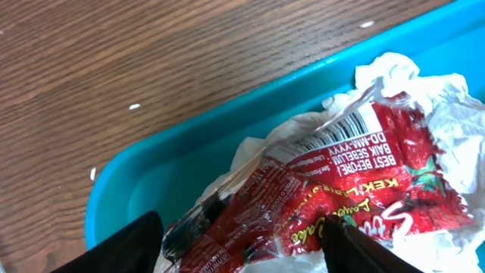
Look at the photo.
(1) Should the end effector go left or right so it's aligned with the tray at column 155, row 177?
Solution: Left.
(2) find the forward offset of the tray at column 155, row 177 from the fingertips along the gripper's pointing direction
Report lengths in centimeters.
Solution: 4.2 cm.
